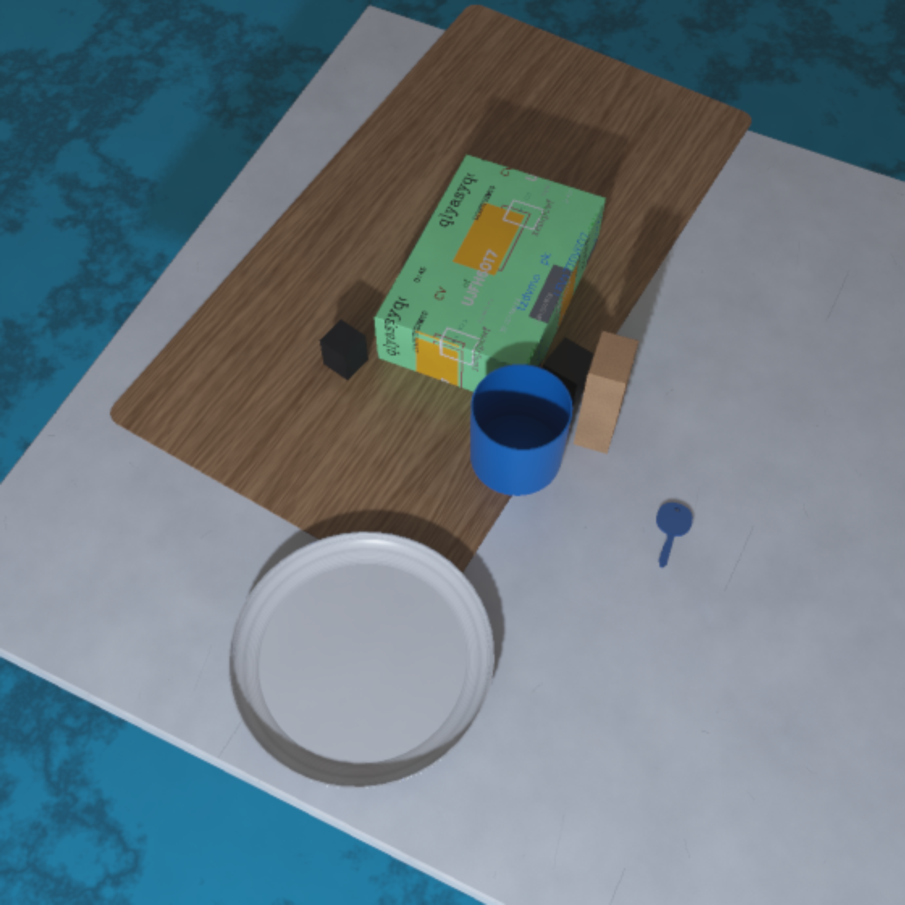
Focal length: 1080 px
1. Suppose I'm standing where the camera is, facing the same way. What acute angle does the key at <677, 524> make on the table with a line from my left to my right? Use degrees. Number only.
80
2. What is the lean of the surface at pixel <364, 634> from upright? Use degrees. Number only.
90
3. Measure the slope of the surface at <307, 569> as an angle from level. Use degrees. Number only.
23
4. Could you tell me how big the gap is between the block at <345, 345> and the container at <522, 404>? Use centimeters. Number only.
11.5
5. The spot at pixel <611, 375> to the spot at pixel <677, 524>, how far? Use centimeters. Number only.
13.7
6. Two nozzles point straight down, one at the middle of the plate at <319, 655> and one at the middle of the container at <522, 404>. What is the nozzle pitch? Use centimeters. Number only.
20.6
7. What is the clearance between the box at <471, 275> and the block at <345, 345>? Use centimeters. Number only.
0.8
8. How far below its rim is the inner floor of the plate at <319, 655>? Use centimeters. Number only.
1.4
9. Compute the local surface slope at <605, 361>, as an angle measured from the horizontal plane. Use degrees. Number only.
0
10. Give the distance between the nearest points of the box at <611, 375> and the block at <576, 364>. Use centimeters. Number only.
0.7
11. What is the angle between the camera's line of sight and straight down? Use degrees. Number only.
29
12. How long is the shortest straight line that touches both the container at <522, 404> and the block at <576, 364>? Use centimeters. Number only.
2.9
